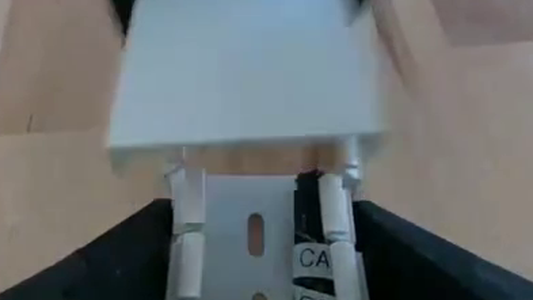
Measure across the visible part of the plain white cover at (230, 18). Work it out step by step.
Physical span ≈ 4.4 cm
Edges: (132, 24), (350, 11)
Span in pixels = √((350 - 132)² + (24 - 11)²) = 218 px
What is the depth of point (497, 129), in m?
0.136
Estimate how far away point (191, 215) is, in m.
0.091
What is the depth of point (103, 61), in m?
0.167
